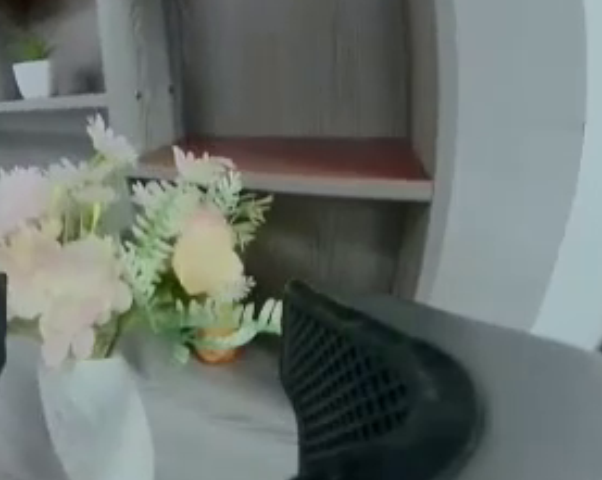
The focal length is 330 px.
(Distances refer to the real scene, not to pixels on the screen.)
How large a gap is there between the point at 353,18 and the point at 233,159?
0.181 m

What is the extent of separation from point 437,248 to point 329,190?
8.5cm

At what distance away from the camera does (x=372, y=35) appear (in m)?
0.293

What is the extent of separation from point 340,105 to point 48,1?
45.1 cm

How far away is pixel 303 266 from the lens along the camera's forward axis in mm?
421

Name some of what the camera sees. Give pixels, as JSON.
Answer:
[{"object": "vase", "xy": [96, 431]}]

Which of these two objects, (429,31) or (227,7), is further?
(227,7)

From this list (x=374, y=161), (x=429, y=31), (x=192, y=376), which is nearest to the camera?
(x=429, y=31)

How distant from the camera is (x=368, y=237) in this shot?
38.9 cm

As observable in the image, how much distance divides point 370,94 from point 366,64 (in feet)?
0.097

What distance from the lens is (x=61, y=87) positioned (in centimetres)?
36.5

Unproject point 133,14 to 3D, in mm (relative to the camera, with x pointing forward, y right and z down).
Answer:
(223, -138, -204)

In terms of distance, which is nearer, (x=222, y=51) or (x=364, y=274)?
(x=222, y=51)

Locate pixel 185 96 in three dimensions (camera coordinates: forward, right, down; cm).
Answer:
(34.4, -12.6, -16.5)

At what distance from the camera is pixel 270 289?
442mm

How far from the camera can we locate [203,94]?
34.1 centimetres

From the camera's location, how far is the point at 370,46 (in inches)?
11.74

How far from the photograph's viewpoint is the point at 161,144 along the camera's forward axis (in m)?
0.314
